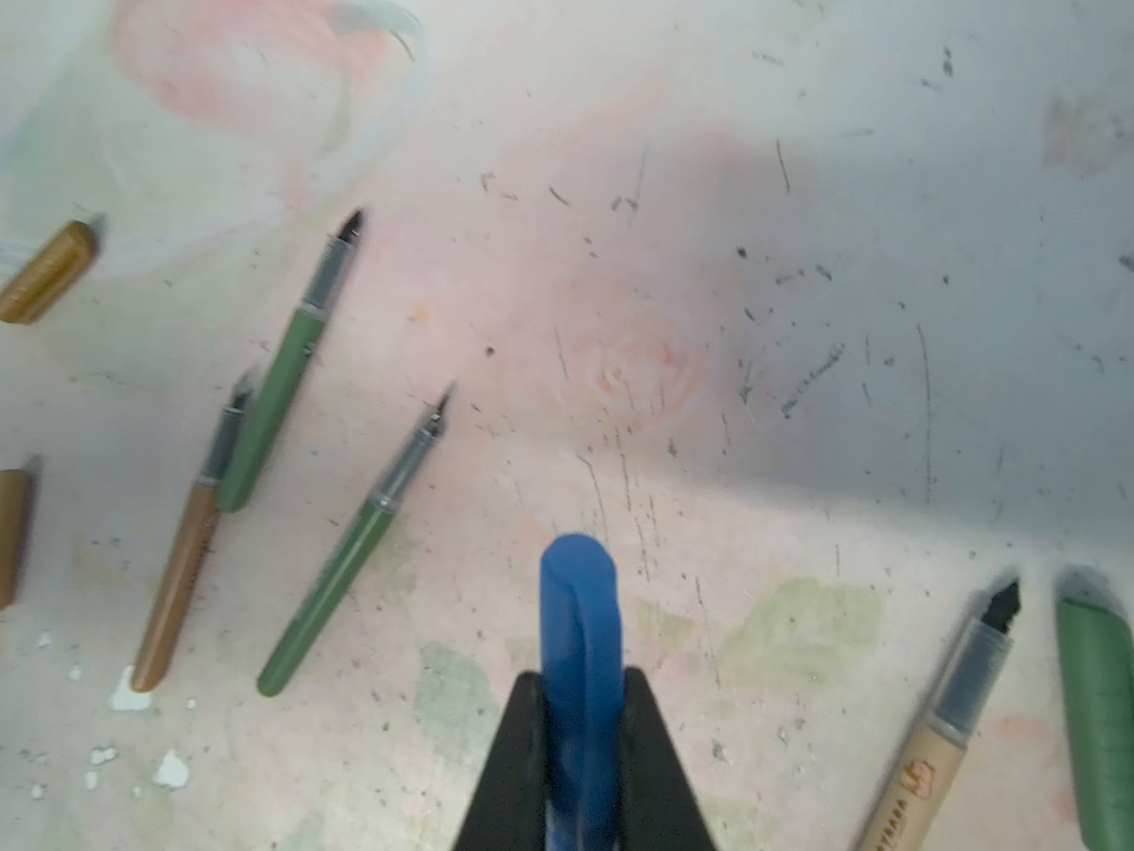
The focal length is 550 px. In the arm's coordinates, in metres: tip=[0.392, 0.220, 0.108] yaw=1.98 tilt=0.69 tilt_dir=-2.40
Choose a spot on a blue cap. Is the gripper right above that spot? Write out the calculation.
Blue cap: pixel (578, 617)
Spot straight below the gripper: (571, 693)
Error right in the picture ≈ 0.004 m
Error up in the picture ≈ 0.015 m
Picture right, in the arm's axes = (cos(yaw), sin(yaw)) = (cos(1.98), sin(1.98)) = (-0.398, 0.917)
Picture up, in the arm's axes = (-sin(yaw), cos(yaw)) = (-0.917, -0.398)
Move = error right · picture right + error up · picture up = 0.004 · (-0.398, 0.917) + 0.015 · (-0.917, -0.398) = (-0.015, -0.002) m
Goal = tip + move = (0.392, 0.220) + (-0.015, -0.002) = (0.377, 0.218) m
Distance to move = √((-0.015)² + (-0.002)²) = 0.015 m
Lined up (within 0.02 m)? 0.015 < 0.02, so yes
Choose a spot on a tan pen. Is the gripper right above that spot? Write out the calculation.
Tan pen: pixel (949, 710)
Spot straight below the gripper: (571, 693)
Error right in the picture ≈ 0.084 m
Error up in the picture ≈ -0.022 m
Picture right, in the arm's axes = (cos(yaw), sin(yaw)) = (cos(1.98), sin(1.98)) = (-0.398, 0.917)
Picture up, in the arm's axes = (-sin(yaw), cos(yaw)) = (-0.917, -0.398)
Move = error right · picture right + error up · picture up = 0.084 · (-0.398, 0.917) + (-0.022) · (-0.917, -0.398) = (-0.013, 0.086) m
Goal = tip + move = (0.392, 0.220) + (-0.013, 0.086) = (0.379, 0.306) m
Distance to move = √((-0.013)² + 0.086²) = 0.087 m
Lined up (within 0.02 m)? 0.087 ≥ 0.02, so no
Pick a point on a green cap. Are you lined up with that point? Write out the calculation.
Green cap: pixel (1100, 720)
Spot straight below the gripper: (571, 693)
Error right in the picture ≈ 0.118 m
Error up in the picture ≈ -0.020 m
Picture right, in the arm's axes = (cos(yaw), sin(yaw)) = (cos(1.98), sin(1.98)) = (-0.398, 0.917)
Picture up, in the arm's axes = (-sin(yaw), cos(yaw)) = (-0.917, -0.398)
Move = error right · picture right + error up · picture up = 0.118 · (-0.398, 0.917) + (-0.020) · (-0.917, -0.398) = (-0.029, 0.116) m
Goal = tip + move = (0.392, 0.220) + (-0.029, 0.116) = (0.363, 0.336) m
Distance to move = √((-0.029)² + 0.116²) = 0.120 m
Lined up (within 0.02 m)? 0.120 ≥ 0.02, so no
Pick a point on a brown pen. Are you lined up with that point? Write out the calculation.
Brown pen: pixel (184, 575)
Spot straight below the gripper: (571, 693)
Error right in the picture ≈ -0.179 m
Error up in the picture ≈ 0.000 m
Picture right, in the arm's axes = (cos(yaw), sin(yaw)) = (cos(1.98), sin(1.98)) = (-0.398, 0.917)
Picture up, in the arm's axes = (-sin(yaw), cos(yaw)) = (-0.917, -0.398)
Move = error right · picture right + error up · picture up = -0.179 · (-0.398, 0.917) + 0.000 · (-0.917, -0.398) = (0.071, -0.164) m
Goal = tip + move = (0.392, 0.220) + (0.071, -0.164) = (0.463, 0.056) m
Distance to move = √(0.071² + (-0.164)²) = 0.179 m
Lined up (within 0.02 m)? 0.179 ≥ 0.02, so no
